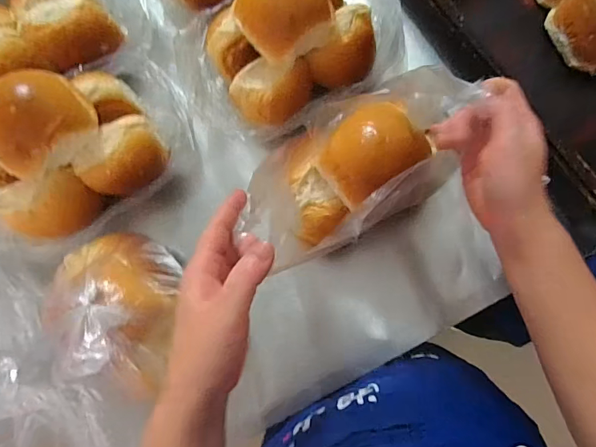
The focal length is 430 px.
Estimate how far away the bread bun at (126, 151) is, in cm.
61.4
